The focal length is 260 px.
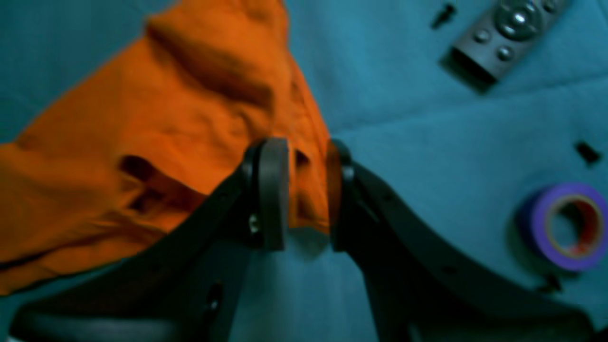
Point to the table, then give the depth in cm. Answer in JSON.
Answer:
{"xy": [427, 143], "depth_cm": 18.2}

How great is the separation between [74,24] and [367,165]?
0.295m

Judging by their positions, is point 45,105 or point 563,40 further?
point 45,105

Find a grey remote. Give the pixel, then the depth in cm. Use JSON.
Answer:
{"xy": [508, 33], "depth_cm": 16.6}

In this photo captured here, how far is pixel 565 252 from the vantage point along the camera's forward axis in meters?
0.152

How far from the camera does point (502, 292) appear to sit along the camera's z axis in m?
0.047

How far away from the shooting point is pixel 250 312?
19.0 centimetres

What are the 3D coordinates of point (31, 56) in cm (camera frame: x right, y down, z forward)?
(-26.2, -11.0, 24.4)

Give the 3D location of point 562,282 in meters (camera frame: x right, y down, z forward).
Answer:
(0.165, 0.071, 0.163)

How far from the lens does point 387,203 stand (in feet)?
0.247

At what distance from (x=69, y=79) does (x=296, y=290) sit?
0.273 metres

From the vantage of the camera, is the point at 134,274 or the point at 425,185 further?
the point at 425,185

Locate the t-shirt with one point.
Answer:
[142, 143]

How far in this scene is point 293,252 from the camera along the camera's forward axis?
7.45 inches

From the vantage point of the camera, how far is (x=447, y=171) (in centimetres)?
17.9

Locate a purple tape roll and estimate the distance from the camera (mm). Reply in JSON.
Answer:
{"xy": [568, 225], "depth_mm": 163}

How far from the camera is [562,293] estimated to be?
16.3 centimetres

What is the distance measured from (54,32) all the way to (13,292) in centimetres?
23.7

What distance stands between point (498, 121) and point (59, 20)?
386 mm

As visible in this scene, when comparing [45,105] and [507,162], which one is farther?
[45,105]

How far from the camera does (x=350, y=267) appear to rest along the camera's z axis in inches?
7.18
